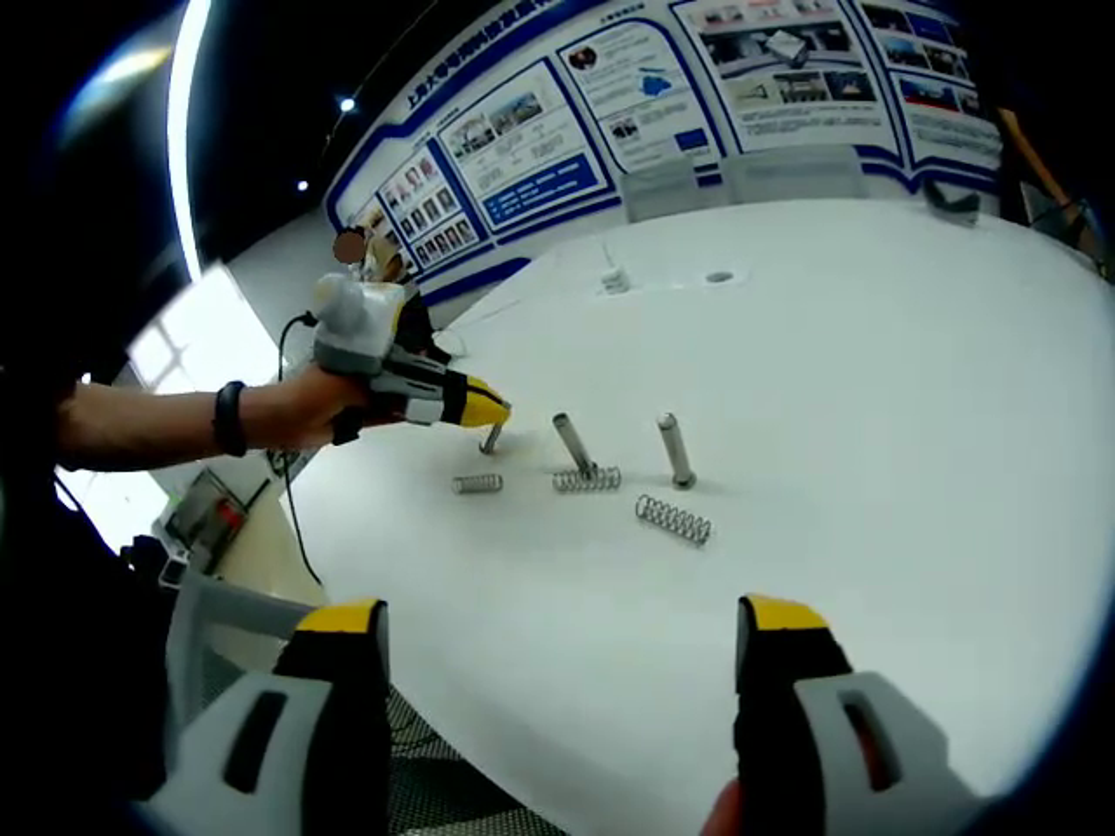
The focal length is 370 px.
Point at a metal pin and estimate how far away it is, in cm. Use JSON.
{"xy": [671, 434], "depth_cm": 21.2}
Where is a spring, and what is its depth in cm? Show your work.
Location: (605, 478)
Endpoints: (553, 483), (620, 477)
Size in pixels = sqrt((620 - 553)**2 + (483 - 477)**2) = 67 px
Actual size ~ 5.4 cm
Depth = focal length * actual size / size in pixels = 370 * 5.4 / 67 = 29.8 cm
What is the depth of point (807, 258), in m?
0.415
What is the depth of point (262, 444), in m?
0.232
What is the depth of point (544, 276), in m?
0.882
